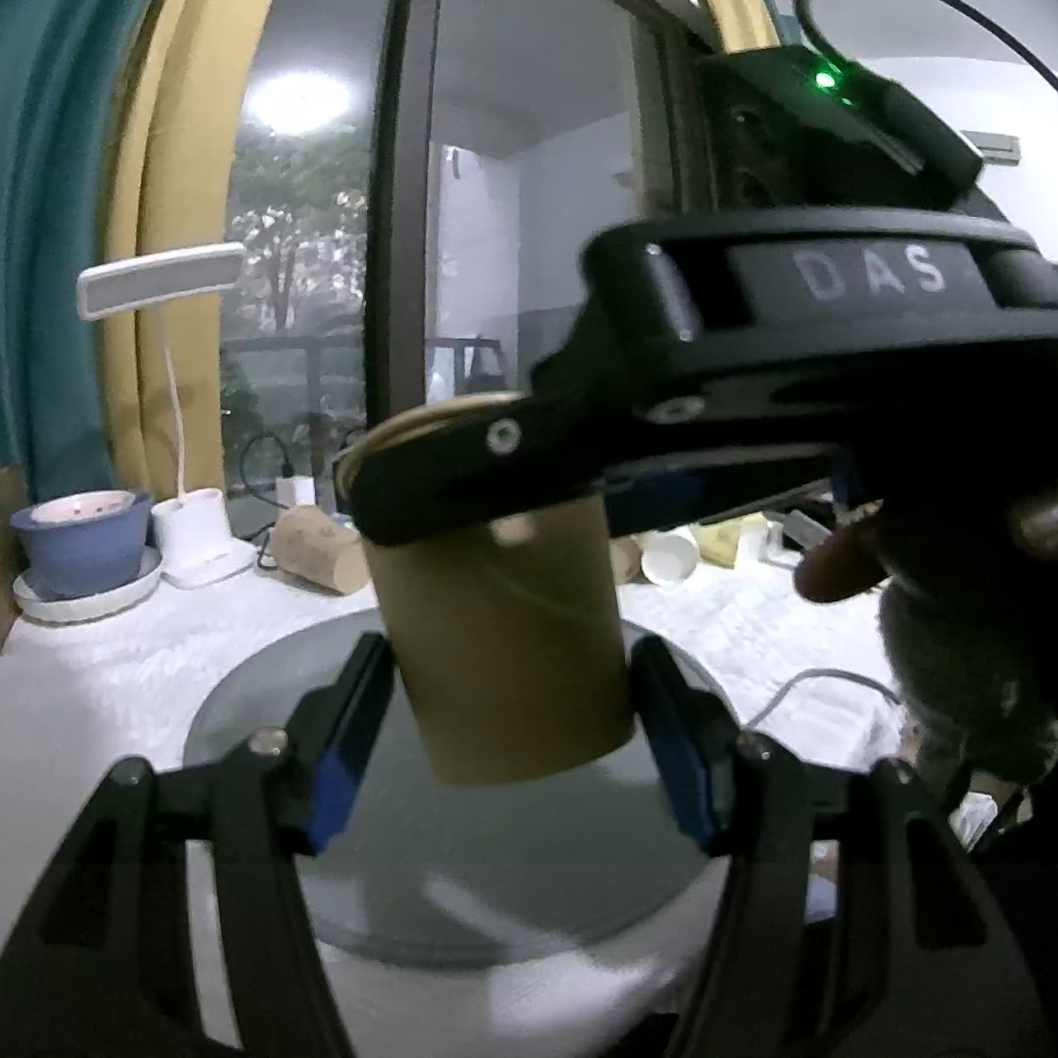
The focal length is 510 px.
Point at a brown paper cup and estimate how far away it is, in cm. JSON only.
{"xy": [504, 624], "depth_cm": 9.6}
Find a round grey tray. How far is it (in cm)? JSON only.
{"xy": [439, 877], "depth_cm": 16.0}
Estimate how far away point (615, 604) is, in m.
0.112
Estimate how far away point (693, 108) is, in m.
1.069
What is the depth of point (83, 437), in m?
0.400
